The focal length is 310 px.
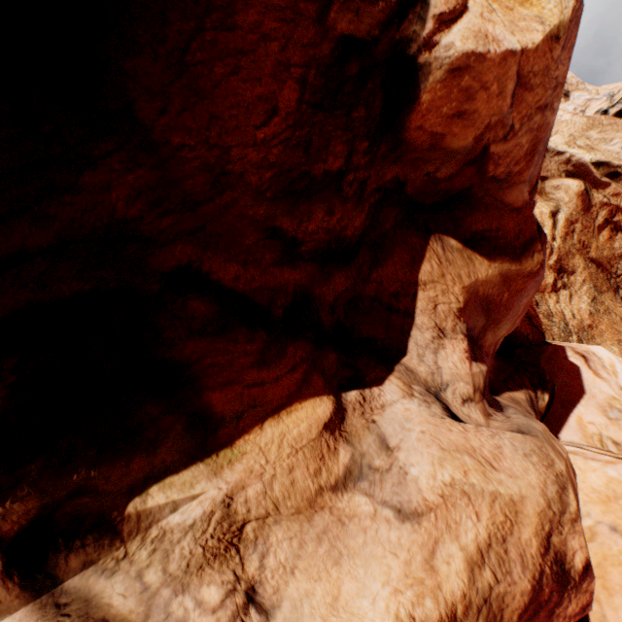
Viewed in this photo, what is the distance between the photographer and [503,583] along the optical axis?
2.71 m

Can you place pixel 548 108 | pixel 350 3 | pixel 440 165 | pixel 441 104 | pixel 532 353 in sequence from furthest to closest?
pixel 532 353 → pixel 548 108 → pixel 440 165 → pixel 441 104 → pixel 350 3

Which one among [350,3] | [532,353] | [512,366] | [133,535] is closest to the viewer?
[133,535]

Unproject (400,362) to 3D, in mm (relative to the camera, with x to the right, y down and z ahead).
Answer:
(1105, 639, 3824)

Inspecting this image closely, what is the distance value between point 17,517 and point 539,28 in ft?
25.0

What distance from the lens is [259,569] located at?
2352mm

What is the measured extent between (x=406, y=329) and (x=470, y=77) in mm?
3152

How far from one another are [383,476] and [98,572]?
233cm

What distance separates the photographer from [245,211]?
353 centimetres

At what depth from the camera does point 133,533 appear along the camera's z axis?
7.71 ft

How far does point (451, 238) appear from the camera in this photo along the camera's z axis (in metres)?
4.63

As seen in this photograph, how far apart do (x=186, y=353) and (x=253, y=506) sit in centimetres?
142

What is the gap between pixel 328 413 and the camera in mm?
3117

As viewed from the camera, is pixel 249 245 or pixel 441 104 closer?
pixel 249 245

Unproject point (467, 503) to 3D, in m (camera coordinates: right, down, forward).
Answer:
(1.43, 1.75, 2.83)

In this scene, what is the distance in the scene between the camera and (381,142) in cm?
398

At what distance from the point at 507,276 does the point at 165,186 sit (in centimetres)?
504

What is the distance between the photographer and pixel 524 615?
9.09 feet

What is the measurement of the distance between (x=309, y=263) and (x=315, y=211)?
0.65 meters

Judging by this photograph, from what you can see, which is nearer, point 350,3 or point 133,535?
point 133,535

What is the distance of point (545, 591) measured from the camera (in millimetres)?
2844

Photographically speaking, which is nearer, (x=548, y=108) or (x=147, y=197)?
(x=147, y=197)

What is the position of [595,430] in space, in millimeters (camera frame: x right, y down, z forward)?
(7534, 3155, 8242)
